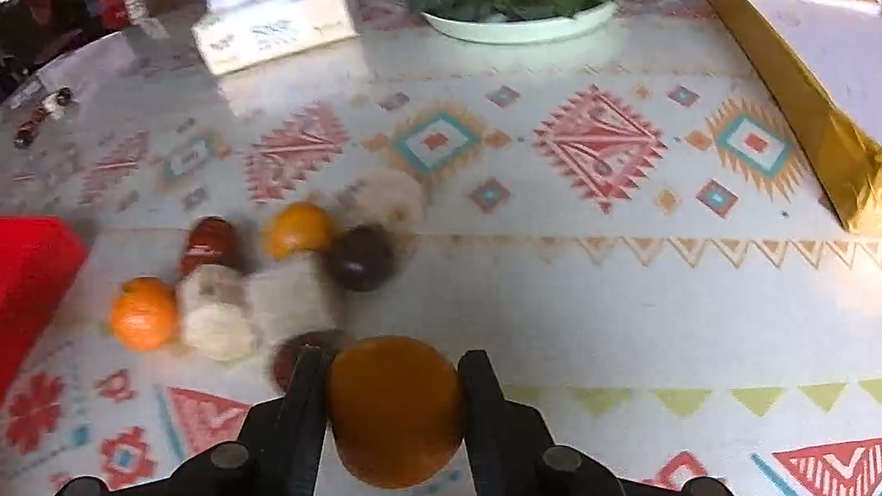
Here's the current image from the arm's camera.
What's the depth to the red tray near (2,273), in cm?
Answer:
31.0 cm
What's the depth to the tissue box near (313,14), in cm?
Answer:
38.7 cm
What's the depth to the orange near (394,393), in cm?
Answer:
9.8 cm
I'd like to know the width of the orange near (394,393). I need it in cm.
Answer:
2.8 cm
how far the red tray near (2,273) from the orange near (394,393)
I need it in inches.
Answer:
14.8 in
